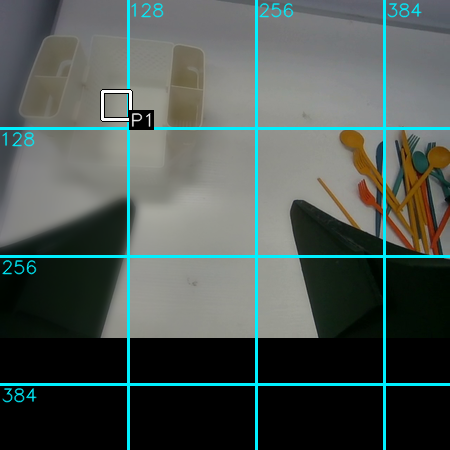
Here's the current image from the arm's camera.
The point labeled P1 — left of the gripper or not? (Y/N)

Y

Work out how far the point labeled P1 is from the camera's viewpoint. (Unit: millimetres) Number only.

473

